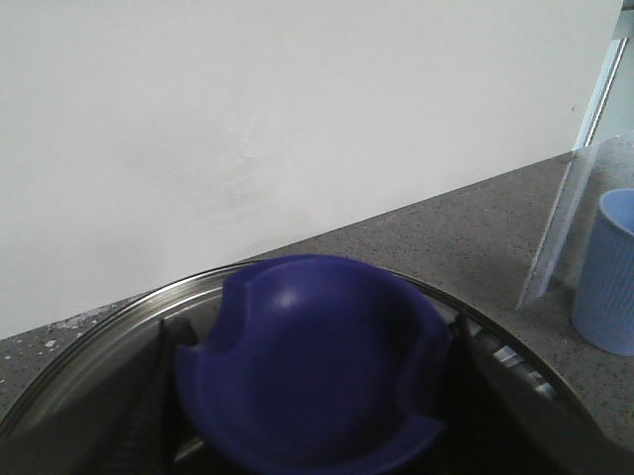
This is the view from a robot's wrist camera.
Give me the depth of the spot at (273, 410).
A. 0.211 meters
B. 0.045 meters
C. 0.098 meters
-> C. 0.098 meters
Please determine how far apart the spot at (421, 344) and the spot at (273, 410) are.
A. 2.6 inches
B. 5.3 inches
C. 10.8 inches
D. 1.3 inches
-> D. 1.3 inches
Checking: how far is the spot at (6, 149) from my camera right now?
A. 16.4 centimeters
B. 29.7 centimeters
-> B. 29.7 centimeters
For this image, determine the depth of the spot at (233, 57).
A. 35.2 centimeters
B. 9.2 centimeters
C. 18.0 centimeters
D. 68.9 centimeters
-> A. 35.2 centimeters
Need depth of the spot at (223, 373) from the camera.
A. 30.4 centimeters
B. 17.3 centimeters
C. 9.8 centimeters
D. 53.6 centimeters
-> C. 9.8 centimeters
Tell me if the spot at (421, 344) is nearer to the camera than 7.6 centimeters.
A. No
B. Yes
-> A. No
